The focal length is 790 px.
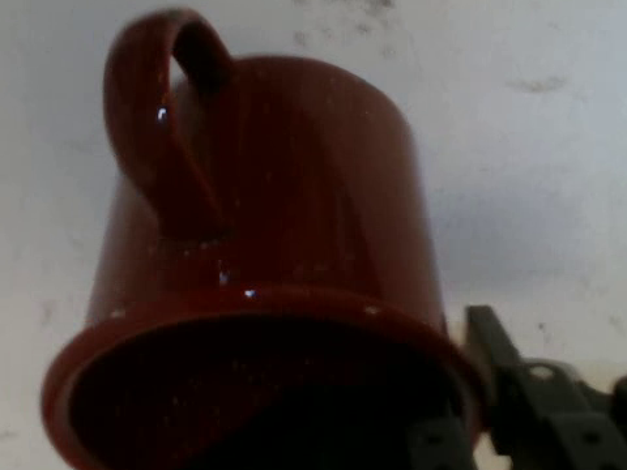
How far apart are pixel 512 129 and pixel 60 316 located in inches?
6.88

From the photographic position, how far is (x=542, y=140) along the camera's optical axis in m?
0.253

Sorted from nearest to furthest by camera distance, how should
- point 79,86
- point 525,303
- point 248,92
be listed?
1. point 248,92
2. point 525,303
3. point 79,86

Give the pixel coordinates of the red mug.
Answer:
(277, 218)

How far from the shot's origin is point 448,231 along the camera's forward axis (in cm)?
26.0

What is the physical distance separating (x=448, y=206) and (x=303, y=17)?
8.3 centimetres

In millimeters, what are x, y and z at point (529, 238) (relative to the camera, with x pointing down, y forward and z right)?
(1, 254, 69)

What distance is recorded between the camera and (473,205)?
25.8 cm

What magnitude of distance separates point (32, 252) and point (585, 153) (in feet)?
0.656

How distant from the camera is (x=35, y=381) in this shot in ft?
0.972

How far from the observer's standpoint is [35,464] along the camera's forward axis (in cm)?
29.7

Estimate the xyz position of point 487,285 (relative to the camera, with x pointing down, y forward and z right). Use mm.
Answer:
(16, 256, 56)

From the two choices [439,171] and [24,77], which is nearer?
[439,171]

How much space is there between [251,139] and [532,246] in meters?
0.125

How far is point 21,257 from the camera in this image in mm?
299

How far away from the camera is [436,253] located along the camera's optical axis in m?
0.259

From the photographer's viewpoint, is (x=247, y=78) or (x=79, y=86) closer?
(x=247, y=78)

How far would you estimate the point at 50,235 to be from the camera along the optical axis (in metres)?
0.296
